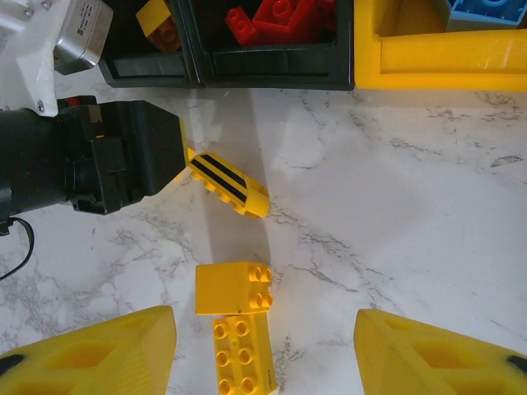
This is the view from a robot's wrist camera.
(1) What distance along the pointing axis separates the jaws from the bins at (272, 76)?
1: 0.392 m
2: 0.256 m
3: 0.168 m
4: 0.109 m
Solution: 3: 0.168 m
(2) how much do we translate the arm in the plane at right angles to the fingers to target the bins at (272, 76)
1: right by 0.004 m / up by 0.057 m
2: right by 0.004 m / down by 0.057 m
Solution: 1: right by 0.004 m / up by 0.057 m
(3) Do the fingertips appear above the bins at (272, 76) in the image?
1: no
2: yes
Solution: 1: no
